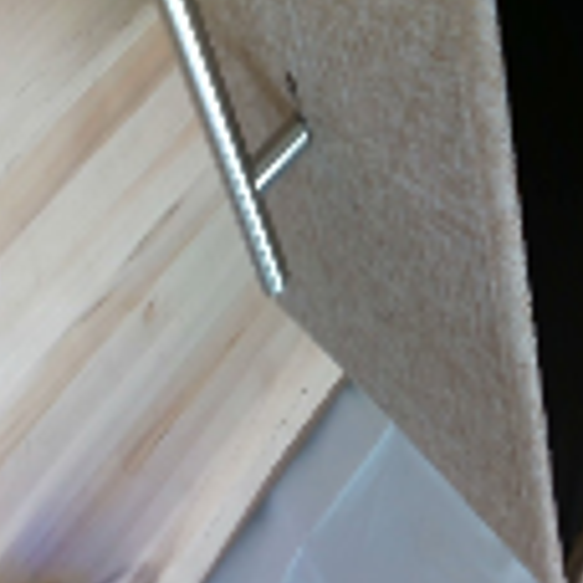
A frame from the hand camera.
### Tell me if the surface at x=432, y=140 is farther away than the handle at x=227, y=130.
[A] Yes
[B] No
B

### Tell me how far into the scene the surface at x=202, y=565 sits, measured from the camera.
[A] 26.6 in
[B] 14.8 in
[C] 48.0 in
A

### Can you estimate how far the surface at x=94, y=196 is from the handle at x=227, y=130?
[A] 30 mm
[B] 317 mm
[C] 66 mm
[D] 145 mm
B

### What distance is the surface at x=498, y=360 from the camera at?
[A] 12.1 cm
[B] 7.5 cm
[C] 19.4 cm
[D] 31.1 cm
C

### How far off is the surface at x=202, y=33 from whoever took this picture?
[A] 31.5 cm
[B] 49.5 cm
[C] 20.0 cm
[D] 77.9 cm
C

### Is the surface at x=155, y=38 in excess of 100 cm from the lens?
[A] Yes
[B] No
B

